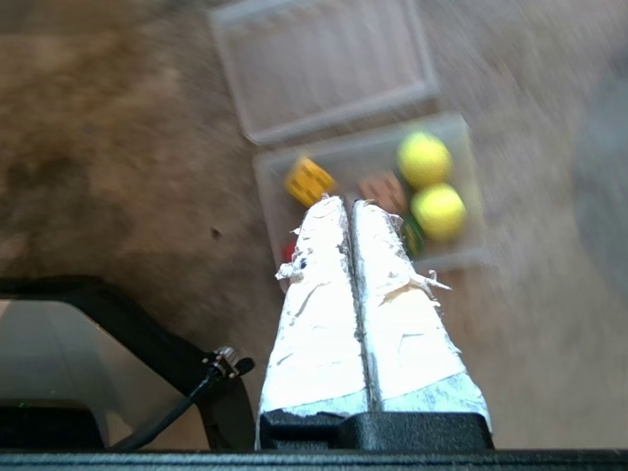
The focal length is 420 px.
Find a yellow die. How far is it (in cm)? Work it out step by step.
Position in the image: (308, 182)
Edges: (297, 198), (321, 168)
Size in pixels = sqrt((321 - 297)^2 + (198 - 168)^2) = 38 px
Physical size: about 5.1 cm
Distance = focal length * physical size / size in pixels = 420 * 5.1 / 38 = 56.4 cm
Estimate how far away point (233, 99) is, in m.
0.593
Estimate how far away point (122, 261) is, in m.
0.616
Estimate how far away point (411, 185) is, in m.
0.572
